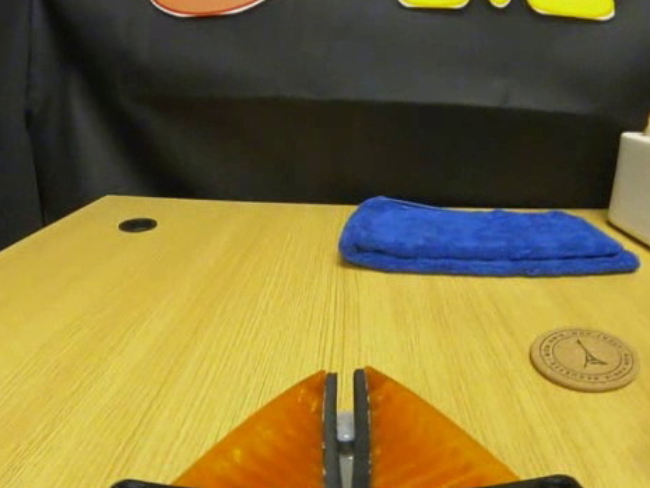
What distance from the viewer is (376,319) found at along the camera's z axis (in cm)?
38.9

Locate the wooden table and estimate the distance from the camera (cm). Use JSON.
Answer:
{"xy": [88, 339], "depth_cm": 33.1}

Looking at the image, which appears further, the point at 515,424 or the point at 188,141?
the point at 188,141

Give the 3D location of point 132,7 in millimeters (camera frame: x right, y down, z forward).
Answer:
(-348, -456, 625)

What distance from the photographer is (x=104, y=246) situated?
0.524 m

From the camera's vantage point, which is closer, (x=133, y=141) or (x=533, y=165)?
(x=533, y=165)

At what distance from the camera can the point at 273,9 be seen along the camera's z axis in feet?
1.954

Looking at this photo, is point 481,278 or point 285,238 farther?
point 285,238

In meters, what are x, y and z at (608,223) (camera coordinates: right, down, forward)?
(0.442, -0.025, 0.596)

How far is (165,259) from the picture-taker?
0.497m

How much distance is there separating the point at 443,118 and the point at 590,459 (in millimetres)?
547

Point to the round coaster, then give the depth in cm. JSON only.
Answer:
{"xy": [583, 360], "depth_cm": 29.6}

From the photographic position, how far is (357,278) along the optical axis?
18.36 inches

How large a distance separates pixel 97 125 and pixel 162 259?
428 mm

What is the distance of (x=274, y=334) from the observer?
36.2 cm

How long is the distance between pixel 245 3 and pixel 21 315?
590 mm

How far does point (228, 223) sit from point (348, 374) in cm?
37.8

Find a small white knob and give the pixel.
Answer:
(341, 424)

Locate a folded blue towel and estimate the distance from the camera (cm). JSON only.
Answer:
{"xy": [485, 237], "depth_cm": 50.3}

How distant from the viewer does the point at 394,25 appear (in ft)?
1.889

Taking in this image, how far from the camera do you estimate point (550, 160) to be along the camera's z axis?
617mm
